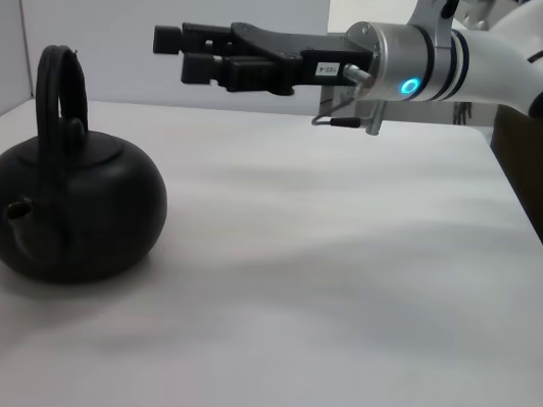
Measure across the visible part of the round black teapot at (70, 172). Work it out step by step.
Physical span ≈ 11.7 cm
Opposite edges: (14, 146), (165, 217)
Span in the image = √((165 - 14)² + (217 - 146)²) = 167 px
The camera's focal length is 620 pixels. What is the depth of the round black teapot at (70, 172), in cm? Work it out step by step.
Distance = focal length × physical span / span in the image = 620 × 11.7 / 167 = 43.4 cm
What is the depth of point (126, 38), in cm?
83.7
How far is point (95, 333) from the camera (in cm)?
39.9
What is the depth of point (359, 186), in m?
0.613
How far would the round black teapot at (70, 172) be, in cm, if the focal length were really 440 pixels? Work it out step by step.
Distance = focal length × physical span / span in the image = 440 × 11.7 / 167 = 30.8 cm
